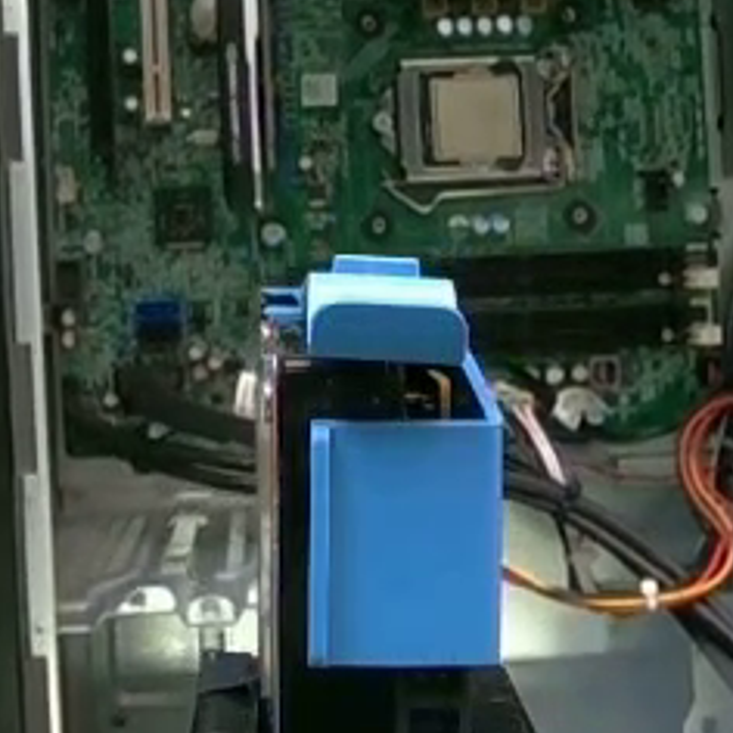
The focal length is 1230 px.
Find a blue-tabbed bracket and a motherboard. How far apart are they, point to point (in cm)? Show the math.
Blue-tabbed bracket: pixel (405, 545), depth ~ 12.6 cm
Motherboard: pixel (405, 48), depth ~ 45.4 cm
Gap in the image plane ~ 10.2 cm
Depth gap = 45.4 - 12.6 = 32.8 cm
Distance = sqrt(gap in the image plane**2 + depth gap**2) = sqrt(10.2**2 + 32.8**2) = 34.3 cm
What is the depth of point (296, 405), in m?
0.13
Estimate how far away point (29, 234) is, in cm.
30.1
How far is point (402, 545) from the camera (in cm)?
12.6
